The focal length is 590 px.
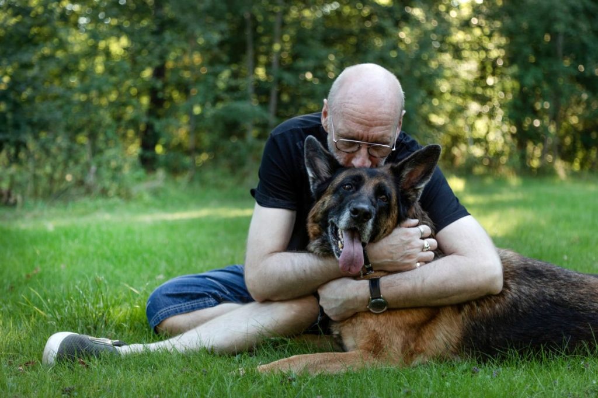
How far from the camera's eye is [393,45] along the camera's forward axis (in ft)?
55.7

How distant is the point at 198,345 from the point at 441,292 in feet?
4.99

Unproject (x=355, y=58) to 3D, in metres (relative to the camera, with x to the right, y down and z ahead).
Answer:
(1.68, -4.16, 17.36)

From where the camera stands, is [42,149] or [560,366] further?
[42,149]

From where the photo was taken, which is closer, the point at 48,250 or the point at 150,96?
the point at 48,250

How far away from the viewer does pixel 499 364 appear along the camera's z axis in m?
3.39

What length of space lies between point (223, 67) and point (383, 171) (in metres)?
13.5

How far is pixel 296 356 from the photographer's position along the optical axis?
11.0ft

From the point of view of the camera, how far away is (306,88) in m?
16.6

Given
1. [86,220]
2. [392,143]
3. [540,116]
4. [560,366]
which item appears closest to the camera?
[560,366]

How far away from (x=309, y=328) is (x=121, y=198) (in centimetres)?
1008

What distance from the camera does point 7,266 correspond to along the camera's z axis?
5766mm

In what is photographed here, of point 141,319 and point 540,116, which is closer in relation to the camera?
point 141,319

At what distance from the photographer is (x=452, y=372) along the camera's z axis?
10.5 ft

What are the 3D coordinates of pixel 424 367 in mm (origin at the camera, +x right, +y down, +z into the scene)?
(732, 980, 3424)

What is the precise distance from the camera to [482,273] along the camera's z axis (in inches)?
137

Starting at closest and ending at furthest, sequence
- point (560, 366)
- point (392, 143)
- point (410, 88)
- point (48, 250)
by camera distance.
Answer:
point (560, 366) → point (392, 143) → point (48, 250) → point (410, 88)

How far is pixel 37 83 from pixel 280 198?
1182 cm

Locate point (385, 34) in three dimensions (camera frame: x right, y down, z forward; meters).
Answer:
(2.60, -4.94, 17.62)

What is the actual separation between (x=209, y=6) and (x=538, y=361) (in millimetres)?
14244

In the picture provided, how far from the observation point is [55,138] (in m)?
13.4

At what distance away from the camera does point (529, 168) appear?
19.3 meters

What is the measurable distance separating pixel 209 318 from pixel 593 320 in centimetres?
245
